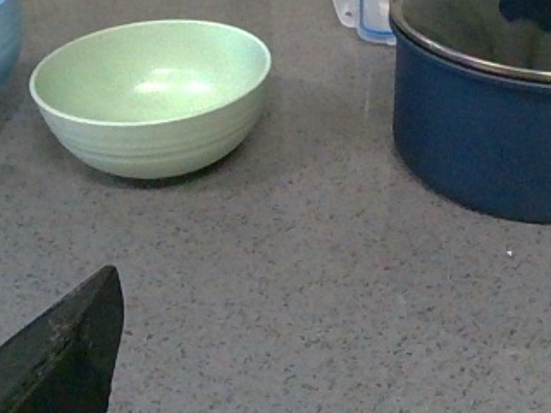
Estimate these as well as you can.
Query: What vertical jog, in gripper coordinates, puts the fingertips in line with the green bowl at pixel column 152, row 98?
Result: 5.3 inches down.
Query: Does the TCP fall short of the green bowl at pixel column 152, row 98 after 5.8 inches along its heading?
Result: Yes.
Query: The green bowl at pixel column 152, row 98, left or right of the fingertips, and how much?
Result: 5.0 inches to the left.
